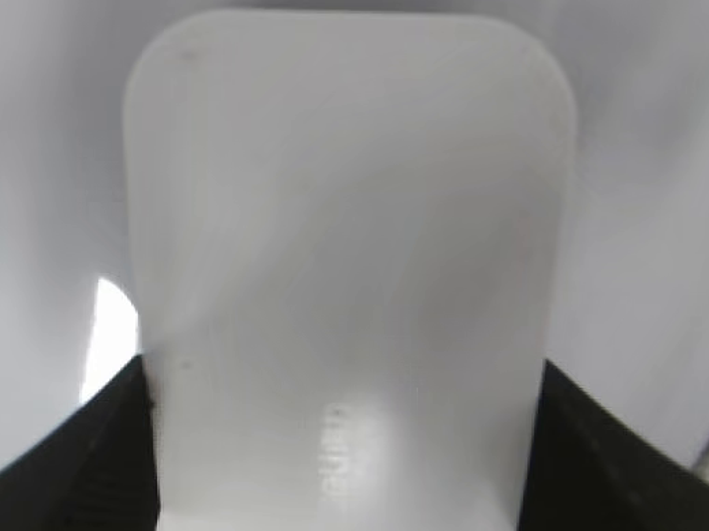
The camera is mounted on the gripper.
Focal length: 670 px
(1) Find the depth of the surface at column 447, row 492.
Solution: 0.118 m.
(2) What distance is the point at column 346, row 296 from the camera at?
Solution: Its depth is about 0.106 m.
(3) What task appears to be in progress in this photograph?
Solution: Gripping or handling an object
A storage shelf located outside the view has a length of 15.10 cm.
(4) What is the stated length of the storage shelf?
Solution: The stated length of the storage shelf is 15.10 cm.
(5) Please identify which of the surface at column 611, row 225 and the surface at column 105, row 392 is nearest the camera.
Solution: The surface at column 105, row 392, I think.
(6) What's the z-distance of the surface at column 265, row 523 from the camera?
Solution: Its depth is about 0.121 m.
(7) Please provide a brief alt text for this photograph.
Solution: Blurry close-up of a pale, rounded object
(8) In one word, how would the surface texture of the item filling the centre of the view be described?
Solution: Smooth
